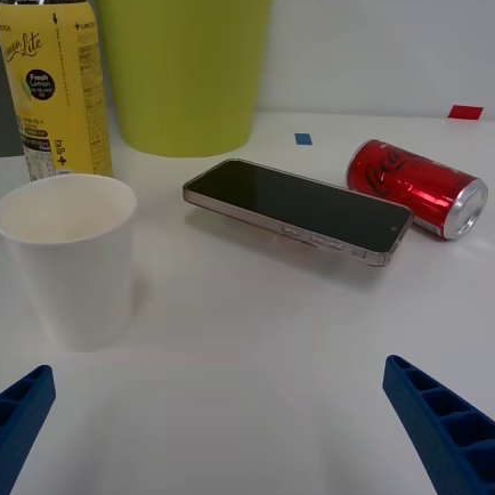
**Question:** Along the viewing direction, how far away is the light green bin (centimetres)? Round it. Format: JSON
**Answer:** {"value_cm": 40}

**Question:** I'm about to grab the white paper cup. How wide is it (centimetres)? Round it. Format: JSON
**Answer:** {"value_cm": 6}

**Question:** Checking: how far is the light green bin at (x=184, y=10) from the yellow bottle at (x=49, y=43) (centimetres)? Round it. Format: JSON
**Answer:** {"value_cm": 17}

**Question:** Estimate the physical length of the white paper cup from the picture. [centimetres] Round it. Format: JSON
**Answer:** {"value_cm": 9}

**Question:** I want the one farther from the camera, the yellow bottle or the white paper cup. Format: JSON
**Answer:** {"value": "yellow bottle"}

